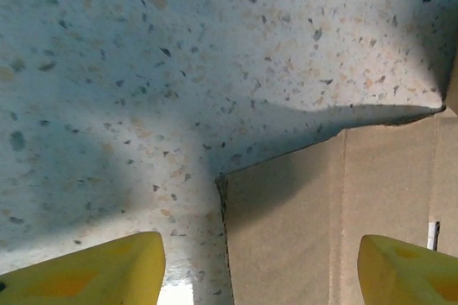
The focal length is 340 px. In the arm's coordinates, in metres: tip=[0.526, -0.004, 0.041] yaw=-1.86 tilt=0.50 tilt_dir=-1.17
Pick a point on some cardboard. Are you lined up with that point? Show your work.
Cardboard: pixel (301, 208)
Going straight down, the gripper lands at: (233, 217)
Offset right in the picture ≈ 0.027 m
Offset up in the picture ≈ -0.001 m
Picture right, in the arm's axes = (cos(yaw), sin(yaw)) = (cos(-1.86), sin(-1.86)) = (-0.285, -0.958)
Picture up, in the arm's axes = (-sin(yaw), cos(yaw)) = (0.958, -0.285)
Move = offset right × picture right + offset up × picture up = 0.027 × (-0.285, -0.958) + (-0.001) × (0.958, -0.285) = (-0.009, -0.026) m
Target = tip + move = (0.526, -0.004) + (-0.009, -0.026) = (0.517, -0.030) m
Length of the move = √((-0.009)² + (-0.026)²) = 0.028 m
Lined up (within 0.02 m)? 0.028 ≥ 0.02, so no
